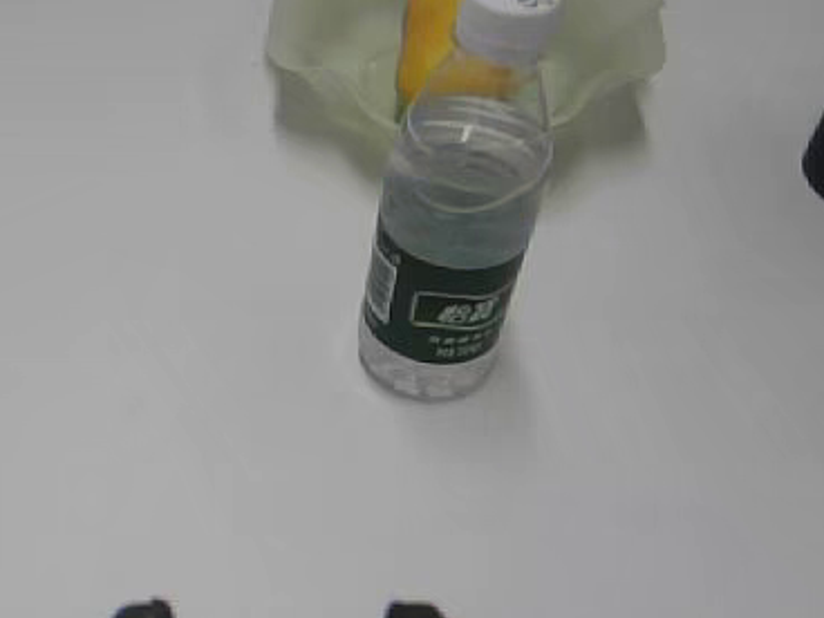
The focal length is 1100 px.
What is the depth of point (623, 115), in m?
0.597
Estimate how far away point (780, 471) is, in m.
0.435
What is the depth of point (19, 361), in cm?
46.2
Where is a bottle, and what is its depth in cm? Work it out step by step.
Position in the image: (471, 153)
Opposite edges: (391, 163), (538, 199)
Size in pixels = sqrt((538 - 391)^2 + (199 - 163)^2) = 151 px
True size ≈ 5.3 cm
Distance = focal length * true size / size in pixels = 1100 * 5.3 / 151 = 38.6 cm
